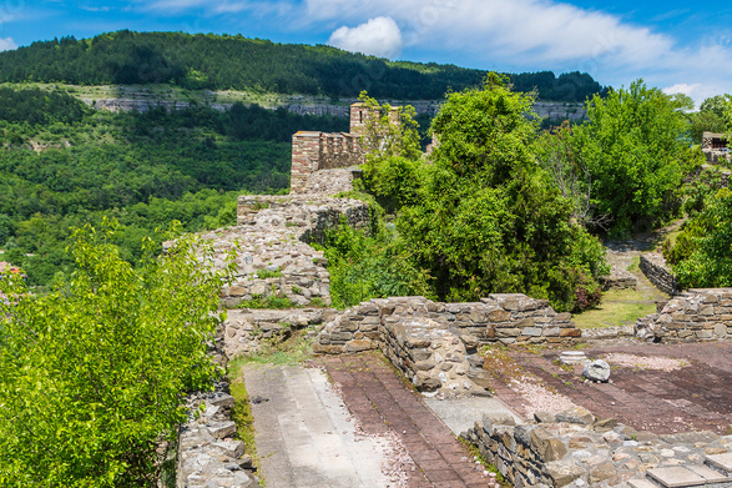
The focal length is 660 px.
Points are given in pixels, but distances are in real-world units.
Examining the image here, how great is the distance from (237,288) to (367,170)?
1169cm

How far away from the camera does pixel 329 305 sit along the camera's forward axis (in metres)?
13.8

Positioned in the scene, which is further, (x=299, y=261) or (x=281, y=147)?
(x=281, y=147)

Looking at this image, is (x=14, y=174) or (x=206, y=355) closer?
(x=206, y=355)

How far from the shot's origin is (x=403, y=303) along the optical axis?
11490 millimetres

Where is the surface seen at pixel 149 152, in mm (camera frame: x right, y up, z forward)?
(-24265, 10100, 81151)

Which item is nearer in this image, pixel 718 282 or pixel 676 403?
pixel 676 403

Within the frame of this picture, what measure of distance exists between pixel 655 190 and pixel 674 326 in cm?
1983

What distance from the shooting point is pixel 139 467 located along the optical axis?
828 cm

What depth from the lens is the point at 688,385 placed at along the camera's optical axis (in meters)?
8.50

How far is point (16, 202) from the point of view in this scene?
69581mm

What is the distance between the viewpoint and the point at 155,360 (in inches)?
320

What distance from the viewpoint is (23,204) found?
225 feet

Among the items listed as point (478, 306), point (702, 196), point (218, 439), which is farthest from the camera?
point (702, 196)

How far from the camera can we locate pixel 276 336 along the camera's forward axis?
1164cm

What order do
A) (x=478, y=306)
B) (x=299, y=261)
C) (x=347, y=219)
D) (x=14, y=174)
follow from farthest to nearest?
(x=14, y=174), (x=347, y=219), (x=299, y=261), (x=478, y=306)

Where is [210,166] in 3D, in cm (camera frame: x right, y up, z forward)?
(-1638, 810, 7544)

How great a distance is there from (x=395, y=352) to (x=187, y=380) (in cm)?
315

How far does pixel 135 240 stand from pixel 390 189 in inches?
623

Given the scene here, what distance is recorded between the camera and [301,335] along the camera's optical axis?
1170cm

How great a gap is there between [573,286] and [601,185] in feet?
49.2

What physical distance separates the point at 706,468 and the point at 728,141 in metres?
12.5

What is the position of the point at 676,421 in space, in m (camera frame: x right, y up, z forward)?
(3.58, -2.04, 7.05)
